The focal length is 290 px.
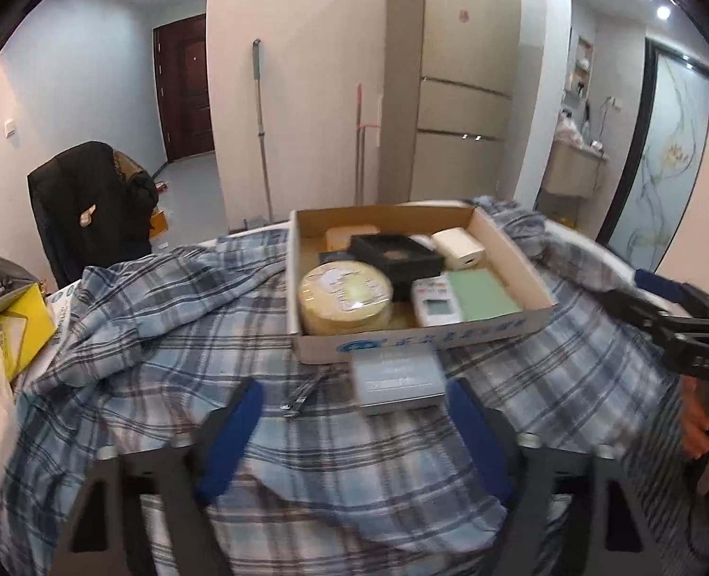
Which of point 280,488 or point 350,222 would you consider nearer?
point 280,488

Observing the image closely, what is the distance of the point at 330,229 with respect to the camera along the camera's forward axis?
12.85 inches

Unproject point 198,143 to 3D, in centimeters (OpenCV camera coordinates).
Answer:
(-213.8, -202.3, 325.9)

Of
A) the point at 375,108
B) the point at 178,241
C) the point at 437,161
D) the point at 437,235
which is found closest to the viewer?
the point at 437,235

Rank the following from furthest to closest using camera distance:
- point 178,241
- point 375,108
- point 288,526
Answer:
point 178,241
point 375,108
point 288,526

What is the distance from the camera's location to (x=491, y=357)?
9.16 inches

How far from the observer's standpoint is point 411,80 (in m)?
1.046

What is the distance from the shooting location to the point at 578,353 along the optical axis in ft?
0.760

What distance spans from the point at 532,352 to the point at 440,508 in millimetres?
169

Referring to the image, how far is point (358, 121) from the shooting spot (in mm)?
1260

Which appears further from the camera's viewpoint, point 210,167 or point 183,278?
point 210,167

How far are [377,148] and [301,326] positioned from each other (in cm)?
163.9

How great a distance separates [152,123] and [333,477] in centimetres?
426.5

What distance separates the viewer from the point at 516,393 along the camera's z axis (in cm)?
20.4

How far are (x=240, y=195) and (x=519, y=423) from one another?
170.7 cm

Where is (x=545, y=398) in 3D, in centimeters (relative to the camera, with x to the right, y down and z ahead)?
(16.4, 9.2, 19.7)

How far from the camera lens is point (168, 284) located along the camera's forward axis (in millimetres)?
258

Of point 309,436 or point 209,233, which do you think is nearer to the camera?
point 309,436

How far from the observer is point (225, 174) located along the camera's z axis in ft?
4.710

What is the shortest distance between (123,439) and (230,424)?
0.550 ft

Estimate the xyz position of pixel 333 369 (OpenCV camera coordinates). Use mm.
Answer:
(-16, 63, 220)

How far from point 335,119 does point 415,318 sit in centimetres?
150.5

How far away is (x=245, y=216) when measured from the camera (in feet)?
5.397
